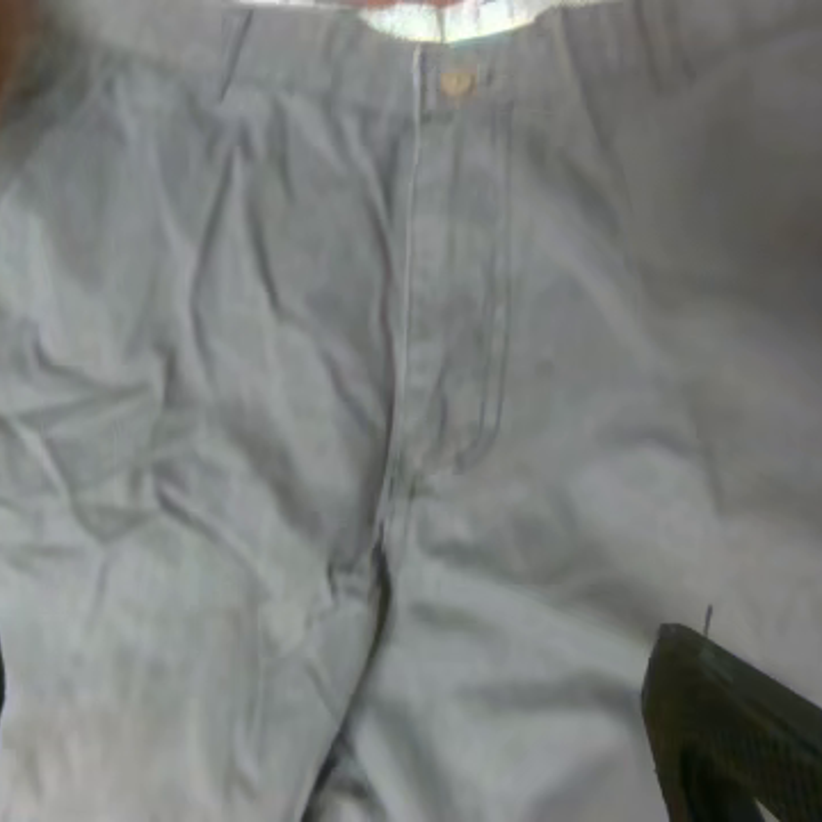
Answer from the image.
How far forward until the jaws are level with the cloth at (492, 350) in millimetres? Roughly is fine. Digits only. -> 230
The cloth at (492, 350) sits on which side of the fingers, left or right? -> right
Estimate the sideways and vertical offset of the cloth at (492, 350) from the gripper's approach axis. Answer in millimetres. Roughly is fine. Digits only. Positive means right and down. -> 71, 39
